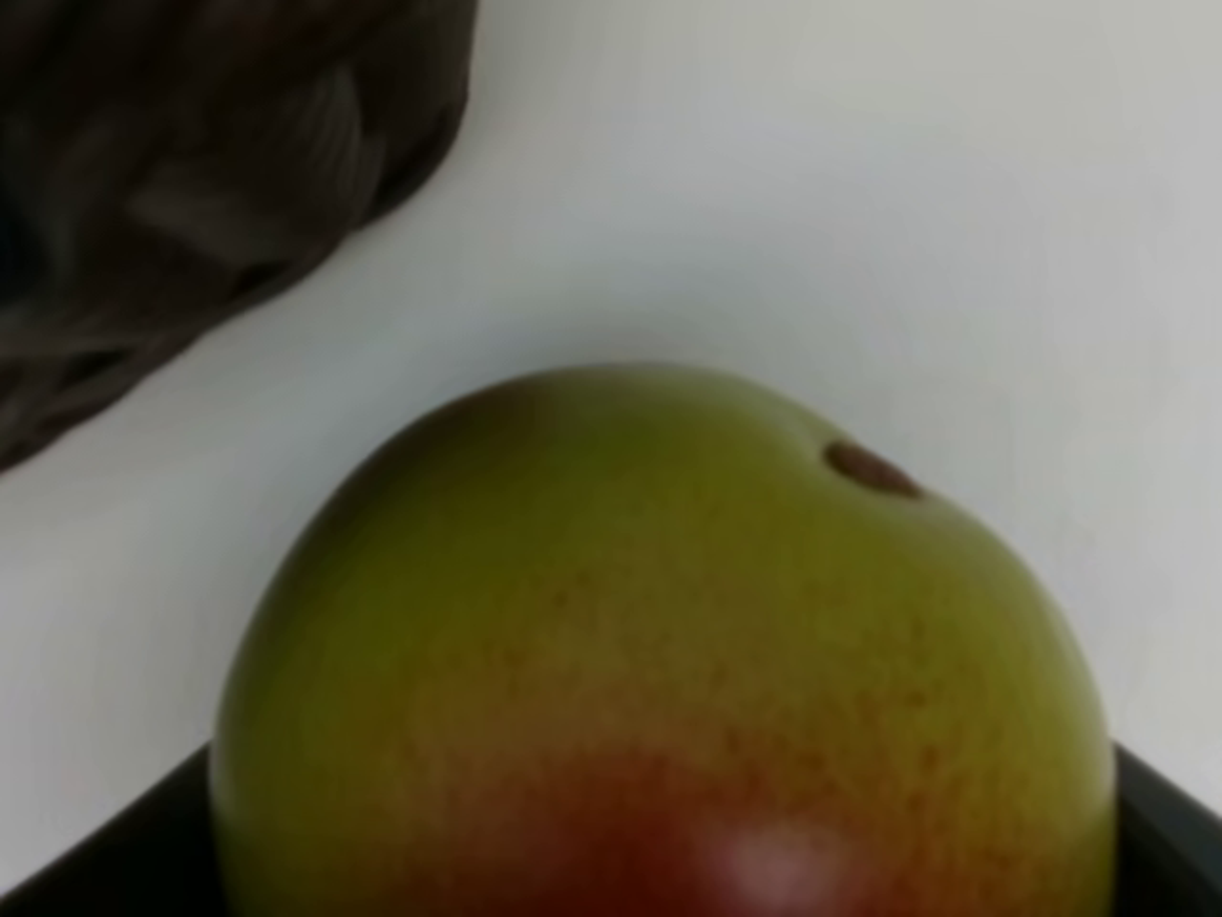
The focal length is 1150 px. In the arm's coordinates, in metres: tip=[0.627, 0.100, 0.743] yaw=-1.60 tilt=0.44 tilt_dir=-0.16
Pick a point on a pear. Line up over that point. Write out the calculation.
Pear: at (659, 660)
Spot straight below the gripper: (655, 748)
Gap right in the image ~ -0.004 m
Gap up in the image ~ 0.016 m
Image right, in the arm's axes = (cos(yaw), sin(yaw)) = (cos(-1.60), sin(-1.60)) = (-0.029, -1.000)
Image up, in the arm's axes = (-sin(yaw), cos(yaw)) = (1.000, -0.029)
Move = gap right * image right + gap up * image up = -0.004 * (-0.029, -1.000) + 0.016 * (1.000, -0.029) = (0.016, 0.004) m
New position = tip + move = (0.627, 0.100) + (0.016, 0.004) = (0.643, 0.104) m
Length of the move = sqrt(0.016**2 + 0.004**2) = 0.016 m
Lined up to begin with (within 0.02 m)? 0.016 < 0.02, so yes
